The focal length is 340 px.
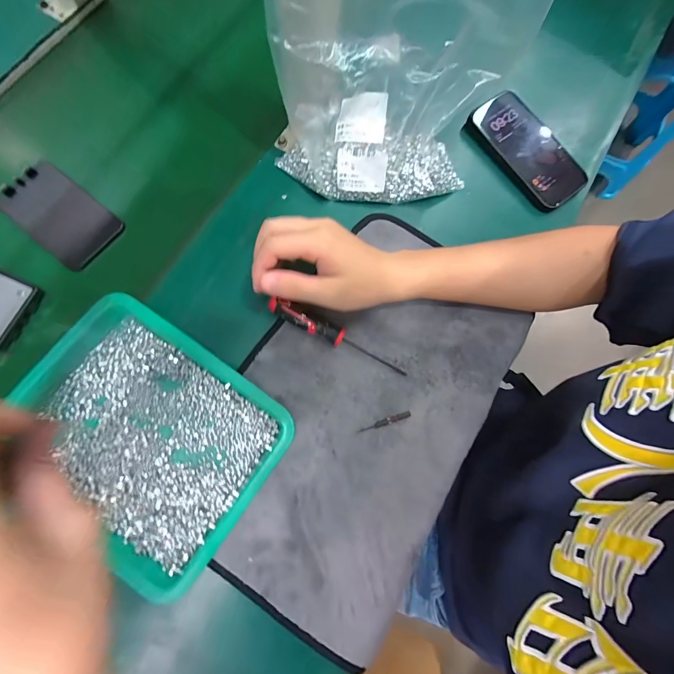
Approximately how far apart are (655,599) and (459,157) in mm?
418

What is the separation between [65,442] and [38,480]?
0.599 ft

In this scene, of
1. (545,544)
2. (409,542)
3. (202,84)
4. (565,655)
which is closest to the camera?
(565,655)

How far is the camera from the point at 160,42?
1.368 ft

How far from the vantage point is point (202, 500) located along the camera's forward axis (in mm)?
292

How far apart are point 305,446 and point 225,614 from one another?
0.518ft

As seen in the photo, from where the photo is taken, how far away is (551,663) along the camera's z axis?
189 mm

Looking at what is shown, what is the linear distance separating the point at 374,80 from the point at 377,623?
47.1 centimetres

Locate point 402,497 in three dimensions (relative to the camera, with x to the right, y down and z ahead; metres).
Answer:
(0.061, 0.150, 0.314)

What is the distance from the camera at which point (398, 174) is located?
1.193 feet

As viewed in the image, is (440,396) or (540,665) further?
(440,396)

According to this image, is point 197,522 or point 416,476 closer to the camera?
point 197,522

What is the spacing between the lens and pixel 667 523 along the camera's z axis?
19.4 cm

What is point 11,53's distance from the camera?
0.487 metres

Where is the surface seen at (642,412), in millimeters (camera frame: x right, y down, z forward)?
(205, 51, 227)

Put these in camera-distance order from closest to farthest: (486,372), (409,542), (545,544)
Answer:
(545,544), (409,542), (486,372)

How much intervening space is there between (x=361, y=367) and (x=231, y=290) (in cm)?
14.8

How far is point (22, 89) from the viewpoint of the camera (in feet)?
1.262

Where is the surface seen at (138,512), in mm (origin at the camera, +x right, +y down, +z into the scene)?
(-168, 149, 286)

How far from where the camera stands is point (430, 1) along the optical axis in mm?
247

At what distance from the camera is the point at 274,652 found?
28.6cm

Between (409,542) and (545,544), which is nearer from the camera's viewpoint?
(545,544)

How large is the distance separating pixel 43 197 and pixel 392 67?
0.373 meters
